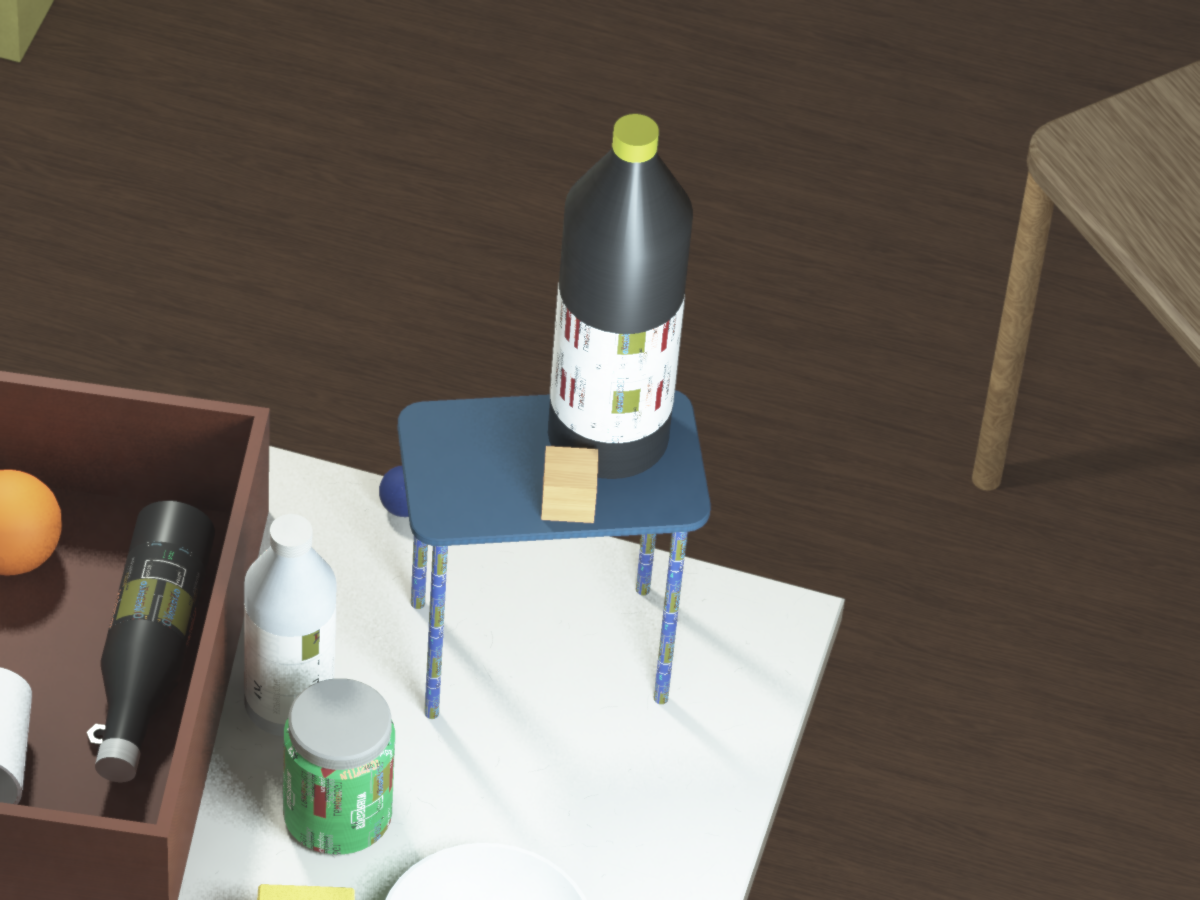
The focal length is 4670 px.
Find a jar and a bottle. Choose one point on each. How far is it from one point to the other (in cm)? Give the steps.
Jar: pixel (338, 766), depth: about 329.5 cm
Bottle: pixel (150, 627), depth: about 342.3 cm
Offset in the image plane: about 17.2 cm
Depth offset = 342.3 - 329.5 = 12.8 cm
Distance = sqrt(offset in the image plane^2 + depth offset^2) = sqrt(17.2^2 + 12.8^2) = 21.4 cm
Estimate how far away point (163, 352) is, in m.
4.549
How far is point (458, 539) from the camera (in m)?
3.293
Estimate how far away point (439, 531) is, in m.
3.296
